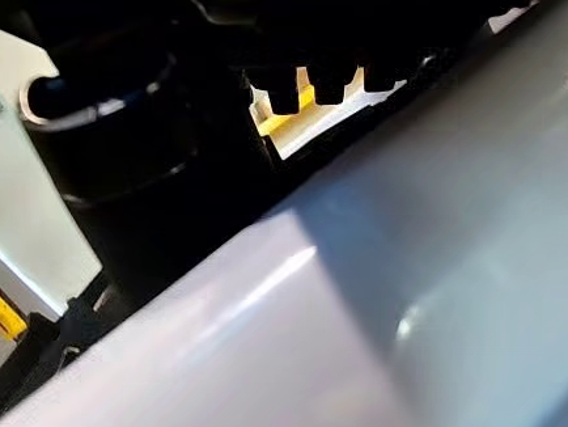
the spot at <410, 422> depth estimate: 2.8 inches
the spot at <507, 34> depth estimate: 2.5 inches
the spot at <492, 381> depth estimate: 2.8 inches
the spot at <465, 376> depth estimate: 2.8 inches
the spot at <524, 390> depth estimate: 2.8 inches
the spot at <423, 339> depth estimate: 2.7 inches
